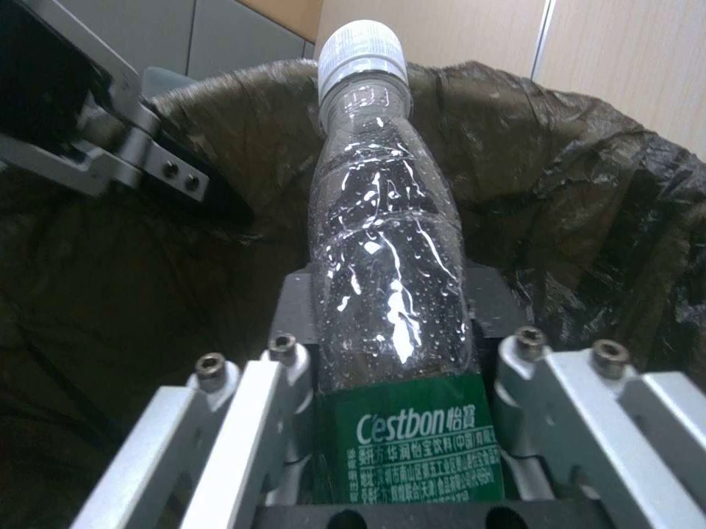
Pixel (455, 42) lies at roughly 111 cm from the camera.
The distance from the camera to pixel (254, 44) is 172 cm.
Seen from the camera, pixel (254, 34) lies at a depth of 170 cm.
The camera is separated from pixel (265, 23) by 172 cm.
